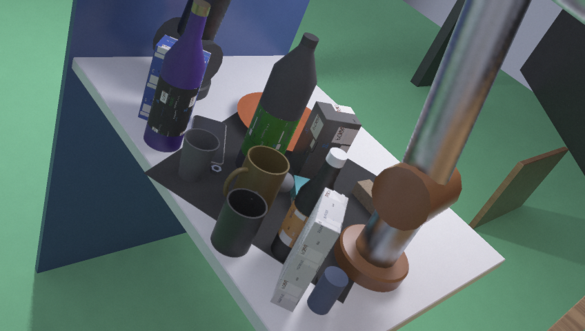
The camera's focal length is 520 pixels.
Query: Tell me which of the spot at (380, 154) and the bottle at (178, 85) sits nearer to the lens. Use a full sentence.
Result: Looking at the spot at (380, 154) and the bottle at (178, 85), what sits nearer the lens is the bottle at (178, 85).
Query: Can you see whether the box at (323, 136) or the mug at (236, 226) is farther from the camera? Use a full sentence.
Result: Comparing the box at (323, 136) with the mug at (236, 226), the object at greater depth is the box.
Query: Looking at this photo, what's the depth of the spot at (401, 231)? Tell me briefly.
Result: The spot at (401, 231) is at a depth of 0.896 metres.
